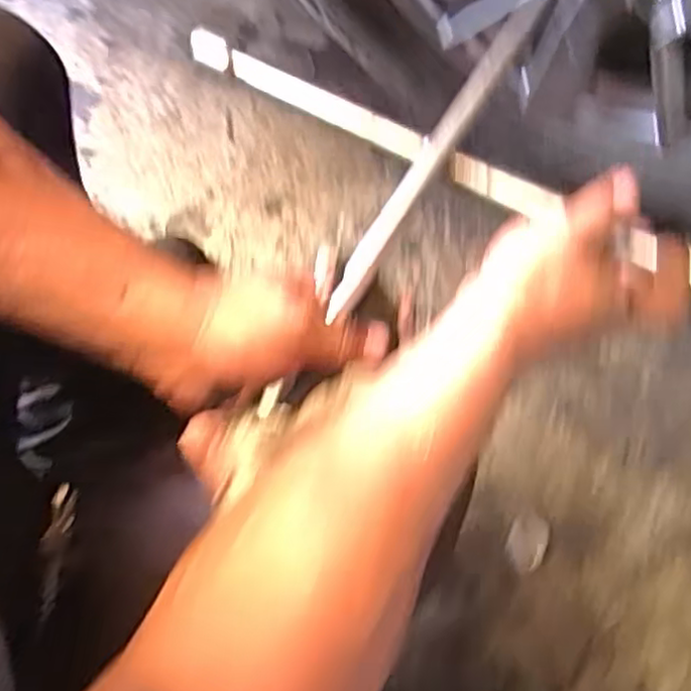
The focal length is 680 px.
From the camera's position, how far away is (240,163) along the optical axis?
2.836 ft

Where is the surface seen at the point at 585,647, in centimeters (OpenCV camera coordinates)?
(24.8, 30.2, 72.0)

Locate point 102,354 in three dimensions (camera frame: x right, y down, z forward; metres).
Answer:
(-0.127, 0.002, 0.383)

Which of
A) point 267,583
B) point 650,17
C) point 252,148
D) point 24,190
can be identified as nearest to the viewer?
point 267,583

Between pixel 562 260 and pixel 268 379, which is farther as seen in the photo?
pixel 268 379

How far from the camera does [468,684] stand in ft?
2.341

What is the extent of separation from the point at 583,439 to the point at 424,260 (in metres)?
0.280

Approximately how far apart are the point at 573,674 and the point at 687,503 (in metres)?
0.213

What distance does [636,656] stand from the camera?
711mm

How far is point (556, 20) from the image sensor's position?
0.528 metres

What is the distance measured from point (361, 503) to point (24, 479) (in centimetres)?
42.9

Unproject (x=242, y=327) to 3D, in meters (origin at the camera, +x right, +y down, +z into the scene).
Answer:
(-0.053, -0.012, 0.373)

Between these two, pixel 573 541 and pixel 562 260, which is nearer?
pixel 562 260

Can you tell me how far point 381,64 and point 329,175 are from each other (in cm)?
19.6

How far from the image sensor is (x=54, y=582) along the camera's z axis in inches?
17.38

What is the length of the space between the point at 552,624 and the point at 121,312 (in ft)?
1.871

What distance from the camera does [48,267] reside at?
359 mm

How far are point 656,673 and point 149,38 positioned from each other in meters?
0.961

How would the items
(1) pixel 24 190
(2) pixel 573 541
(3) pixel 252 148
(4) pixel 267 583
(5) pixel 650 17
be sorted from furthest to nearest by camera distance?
1. (3) pixel 252 148
2. (2) pixel 573 541
3. (5) pixel 650 17
4. (1) pixel 24 190
5. (4) pixel 267 583

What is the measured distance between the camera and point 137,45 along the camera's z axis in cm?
90.4

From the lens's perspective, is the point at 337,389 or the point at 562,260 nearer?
the point at 562,260

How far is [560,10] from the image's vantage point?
517 millimetres

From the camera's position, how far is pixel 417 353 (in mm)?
364
